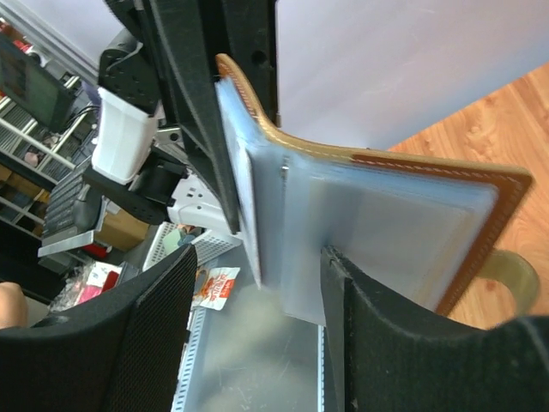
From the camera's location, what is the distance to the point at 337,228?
0.443 ft

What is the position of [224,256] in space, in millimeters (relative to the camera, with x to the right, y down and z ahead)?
(-128, 128, 946)

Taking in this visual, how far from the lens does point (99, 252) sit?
15.045 ft

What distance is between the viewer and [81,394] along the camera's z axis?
6.0cm

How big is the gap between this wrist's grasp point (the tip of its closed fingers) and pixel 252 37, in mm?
106

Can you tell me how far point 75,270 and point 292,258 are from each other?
4477mm

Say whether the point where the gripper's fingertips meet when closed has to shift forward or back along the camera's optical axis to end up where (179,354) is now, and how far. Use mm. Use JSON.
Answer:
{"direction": "back", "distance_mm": 40}

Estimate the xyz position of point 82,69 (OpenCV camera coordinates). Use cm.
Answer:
(-35.8, -25.6, 68.2)

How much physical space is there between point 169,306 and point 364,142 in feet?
2.376

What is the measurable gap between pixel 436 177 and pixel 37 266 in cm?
473.9

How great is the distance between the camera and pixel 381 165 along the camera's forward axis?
11.9 cm

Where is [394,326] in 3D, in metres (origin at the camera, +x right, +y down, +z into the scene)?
(0.022, 0.022, 0.069)

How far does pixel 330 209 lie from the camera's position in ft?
0.426

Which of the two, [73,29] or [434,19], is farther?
[73,29]

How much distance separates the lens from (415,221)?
0.122m

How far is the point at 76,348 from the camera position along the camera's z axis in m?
0.053

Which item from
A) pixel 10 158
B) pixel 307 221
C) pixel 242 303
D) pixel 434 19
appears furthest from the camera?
pixel 10 158

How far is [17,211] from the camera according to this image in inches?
161.00

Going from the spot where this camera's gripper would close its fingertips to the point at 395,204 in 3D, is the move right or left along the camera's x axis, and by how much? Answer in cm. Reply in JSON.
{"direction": "right", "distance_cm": 4.6}

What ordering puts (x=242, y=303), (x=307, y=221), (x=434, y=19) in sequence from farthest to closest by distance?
1. (x=242, y=303)
2. (x=434, y=19)
3. (x=307, y=221)

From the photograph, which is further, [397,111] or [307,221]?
[397,111]

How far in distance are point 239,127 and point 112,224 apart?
14.400 feet

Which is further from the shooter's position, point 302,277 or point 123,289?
point 302,277

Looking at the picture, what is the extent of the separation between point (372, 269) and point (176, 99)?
141 millimetres

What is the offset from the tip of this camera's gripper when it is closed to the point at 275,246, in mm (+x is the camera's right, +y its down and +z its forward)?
(7, -1, 15)

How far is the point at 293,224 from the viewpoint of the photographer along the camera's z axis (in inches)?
5.66

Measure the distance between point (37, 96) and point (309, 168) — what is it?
720 millimetres
